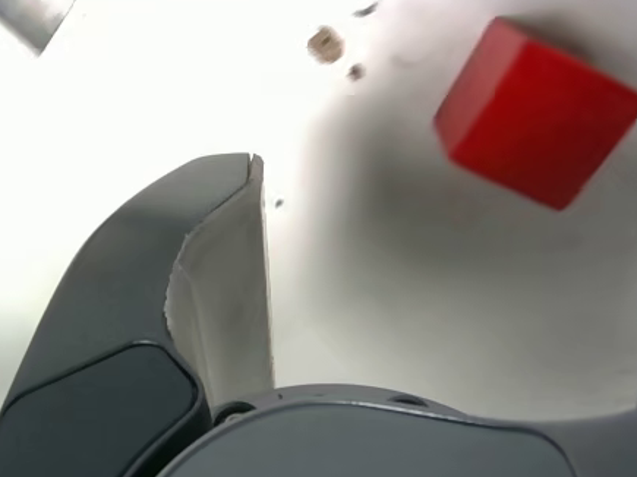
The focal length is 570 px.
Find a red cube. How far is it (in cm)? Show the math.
Position in the image: (529, 117)
Endpoints: (500, 183), (570, 56)
Span in pixels = sqrt((570 - 500)**2 + (183 - 56)**2) = 145 px
Physical span ~ 3.9 cm
Depth = focal length * physical span / span in pixels = 570 * 3.9 / 145 = 15.3 cm
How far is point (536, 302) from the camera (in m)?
0.23
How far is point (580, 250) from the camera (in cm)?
22.2
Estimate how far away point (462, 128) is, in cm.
17.2
